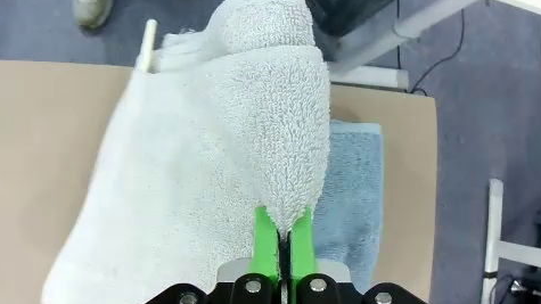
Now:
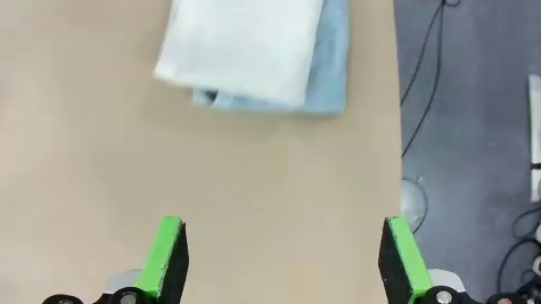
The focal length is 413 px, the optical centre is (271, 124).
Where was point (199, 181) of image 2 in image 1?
out of view
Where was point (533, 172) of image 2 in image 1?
[485, 281]
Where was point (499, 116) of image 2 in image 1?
[455, 224]
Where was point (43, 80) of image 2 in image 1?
out of view
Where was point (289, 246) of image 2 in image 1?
out of view
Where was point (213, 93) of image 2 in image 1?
out of view
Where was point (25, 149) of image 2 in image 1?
out of view
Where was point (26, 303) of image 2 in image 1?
out of view
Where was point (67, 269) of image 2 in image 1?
out of view
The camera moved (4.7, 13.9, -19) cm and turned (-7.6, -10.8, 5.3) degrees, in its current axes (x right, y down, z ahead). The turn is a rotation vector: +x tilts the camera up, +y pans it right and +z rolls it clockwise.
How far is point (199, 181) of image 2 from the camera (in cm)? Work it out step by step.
Same point in image 1: out of view, so can't triangulate
Depth ≈ 50.0 cm
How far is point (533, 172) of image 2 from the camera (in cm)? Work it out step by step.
Same point in image 1: (485, 281)
Lens distortion: too large to triangulate
Depth ≈ 138.5 cm
